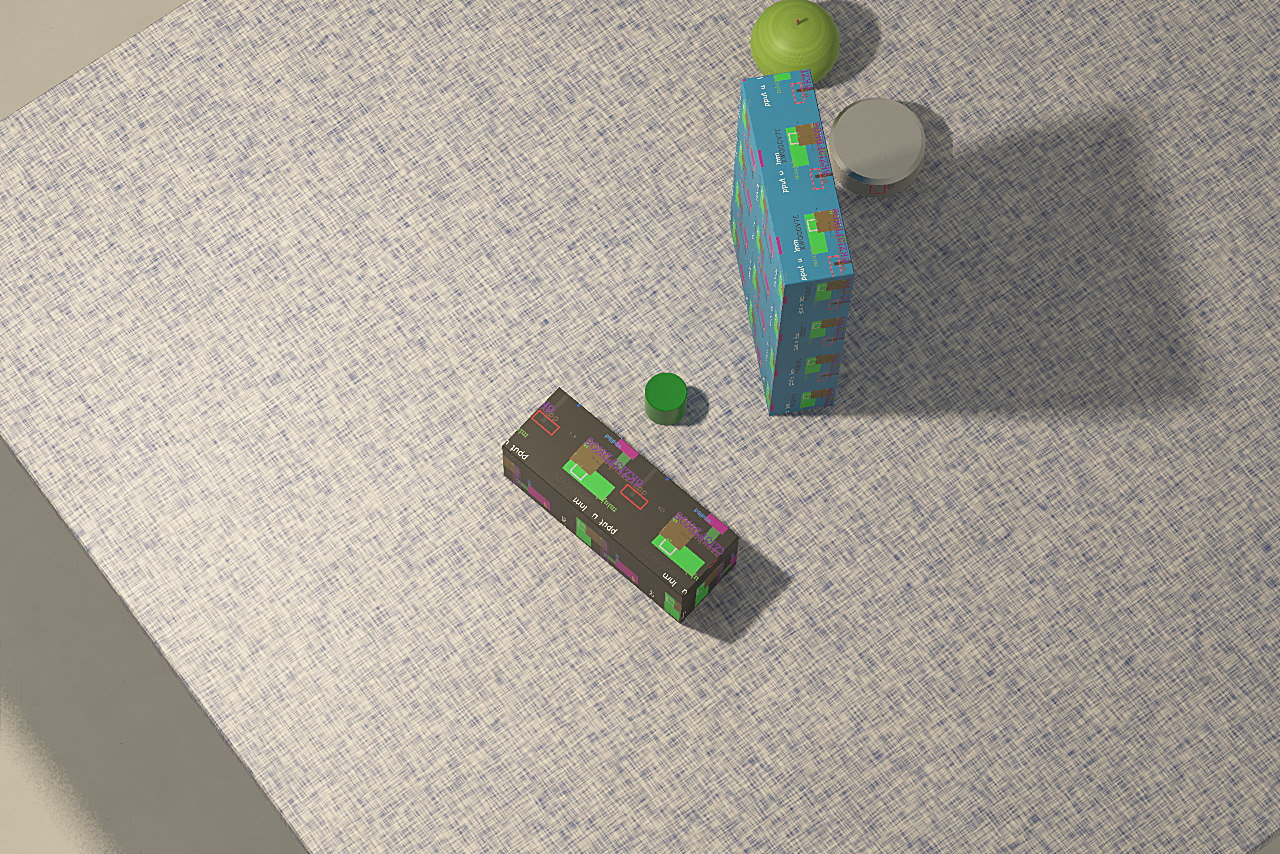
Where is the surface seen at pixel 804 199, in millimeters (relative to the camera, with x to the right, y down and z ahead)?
(132, -182, 3134)

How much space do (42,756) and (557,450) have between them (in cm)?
90.5

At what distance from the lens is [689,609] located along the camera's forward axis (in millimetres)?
3292

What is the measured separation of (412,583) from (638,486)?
21.2 centimetres

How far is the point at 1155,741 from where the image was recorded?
327.0cm

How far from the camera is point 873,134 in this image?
343.2cm

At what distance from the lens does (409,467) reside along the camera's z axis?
10.991ft

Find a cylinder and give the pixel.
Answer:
(665, 398)

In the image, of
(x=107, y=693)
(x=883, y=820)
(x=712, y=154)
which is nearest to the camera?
(x=883, y=820)

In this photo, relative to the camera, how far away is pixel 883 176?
3417 millimetres

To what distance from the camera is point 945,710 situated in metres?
3.28

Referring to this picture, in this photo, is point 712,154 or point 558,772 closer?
point 558,772

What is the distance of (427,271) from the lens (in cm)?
341.7

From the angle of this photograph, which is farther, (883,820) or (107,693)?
(107,693)

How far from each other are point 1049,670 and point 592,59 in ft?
2.26

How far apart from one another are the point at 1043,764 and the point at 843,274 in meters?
0.46

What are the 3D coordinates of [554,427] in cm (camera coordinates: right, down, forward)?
(-7.2, 0.0, 328.9)

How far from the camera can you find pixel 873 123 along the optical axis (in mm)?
3436
